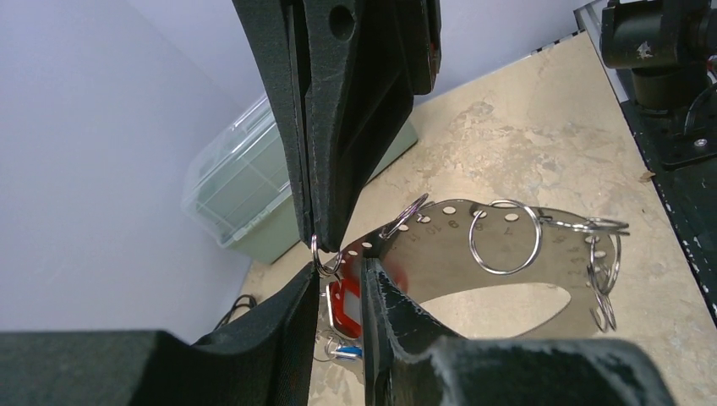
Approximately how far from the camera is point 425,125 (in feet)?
2.342

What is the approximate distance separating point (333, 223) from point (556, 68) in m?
0.602

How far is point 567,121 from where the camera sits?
510 mm

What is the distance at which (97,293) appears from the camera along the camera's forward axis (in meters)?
0.586

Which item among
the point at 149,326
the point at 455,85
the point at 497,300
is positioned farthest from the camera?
the point at 455,85

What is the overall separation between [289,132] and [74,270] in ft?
2.086

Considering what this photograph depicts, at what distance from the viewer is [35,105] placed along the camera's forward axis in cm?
58.7

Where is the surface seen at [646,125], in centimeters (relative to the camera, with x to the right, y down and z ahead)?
(33.4, -9.5, 42.4)

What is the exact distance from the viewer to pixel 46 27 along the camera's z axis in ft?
2.061

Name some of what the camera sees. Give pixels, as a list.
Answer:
- red-headed key (347, 304)
- blue-headed key (342, 350)
- flat curved metal plate (506, 254)
- small split ring (325, 259)

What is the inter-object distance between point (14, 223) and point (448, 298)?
0.632 meters

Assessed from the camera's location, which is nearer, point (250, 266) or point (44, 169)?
point (44, 169)

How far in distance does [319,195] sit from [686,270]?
373 mm

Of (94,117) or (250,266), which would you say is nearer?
(94,117)

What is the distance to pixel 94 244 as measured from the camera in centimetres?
60.1

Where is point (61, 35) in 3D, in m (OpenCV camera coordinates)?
(-0.540, -0.303, 0.641)

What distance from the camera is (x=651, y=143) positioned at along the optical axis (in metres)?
0.412

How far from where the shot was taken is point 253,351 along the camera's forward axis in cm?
5.6
